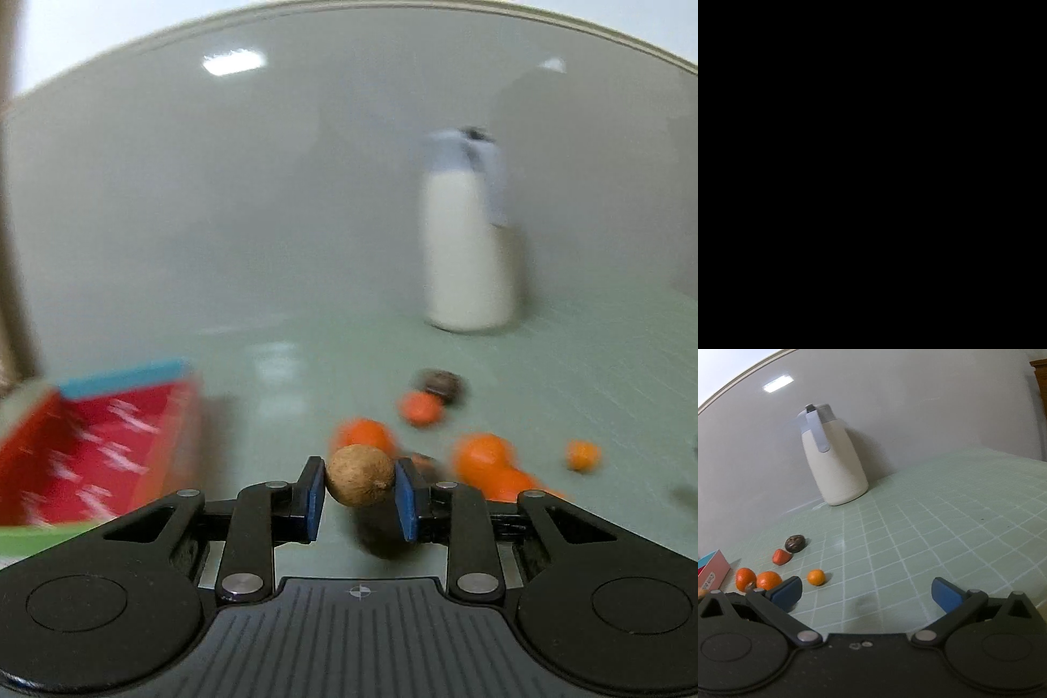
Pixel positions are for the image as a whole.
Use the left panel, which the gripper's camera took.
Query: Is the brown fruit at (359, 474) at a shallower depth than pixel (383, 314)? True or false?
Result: true
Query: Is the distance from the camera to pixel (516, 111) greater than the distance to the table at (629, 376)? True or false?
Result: true
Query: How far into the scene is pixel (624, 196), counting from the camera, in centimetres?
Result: Pixel (624, 196) sits about 56.5 cm away.
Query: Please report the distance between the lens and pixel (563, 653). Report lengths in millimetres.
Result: Its depth is about 37 mm.
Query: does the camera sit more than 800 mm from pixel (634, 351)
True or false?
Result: false
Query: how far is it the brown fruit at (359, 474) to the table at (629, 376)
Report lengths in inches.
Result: 13.6 in
